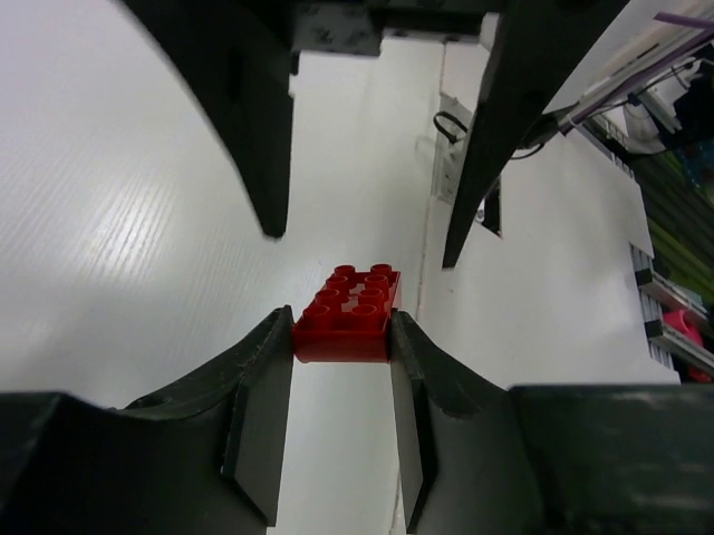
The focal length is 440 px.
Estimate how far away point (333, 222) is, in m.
0.449
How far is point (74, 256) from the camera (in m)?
0.304
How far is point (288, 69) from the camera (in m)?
0.174
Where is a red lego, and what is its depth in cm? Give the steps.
Location: (343, 323)
Edge pixels: (303, 314), (390, 313)
Apparent size = √((390 − 303)² + (314 − 313)²) = 87 px
True size ≈ 2.9 cm
Depth = focal length × true size ÷ apparent size = 440 × 2.9 ÷ 87 = 14.7 cm
